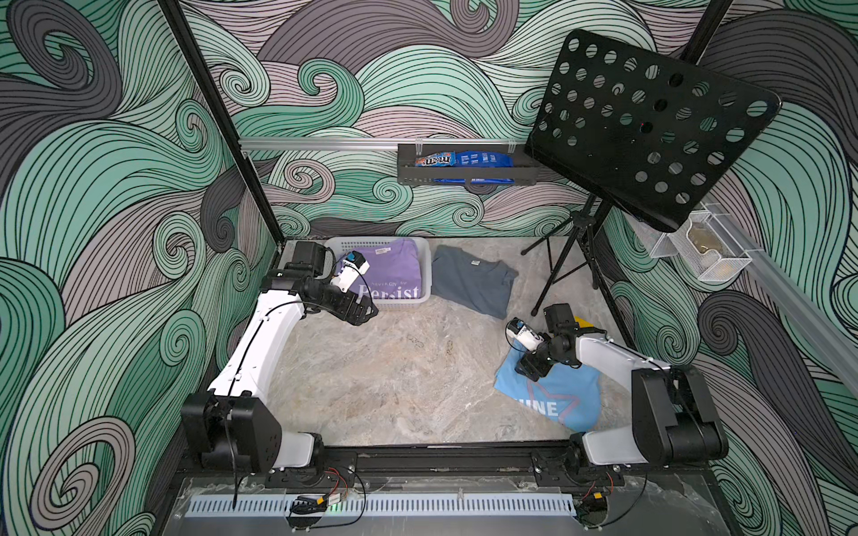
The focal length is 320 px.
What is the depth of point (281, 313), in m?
0.51
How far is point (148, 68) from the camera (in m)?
0.68
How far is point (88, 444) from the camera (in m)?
0.55
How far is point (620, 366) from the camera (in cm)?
53.6
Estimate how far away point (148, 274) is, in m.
0.67
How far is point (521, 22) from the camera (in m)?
0.76
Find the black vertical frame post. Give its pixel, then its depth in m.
(192, 43), 0.767 m
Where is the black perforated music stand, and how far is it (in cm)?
(629, 125), 66.4 cm
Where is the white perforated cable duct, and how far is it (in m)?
(195, 506), 0.702 m
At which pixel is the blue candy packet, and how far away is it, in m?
(476, 159), 0.937 m
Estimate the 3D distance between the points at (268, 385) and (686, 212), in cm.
81.0
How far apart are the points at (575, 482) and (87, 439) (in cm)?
93.9
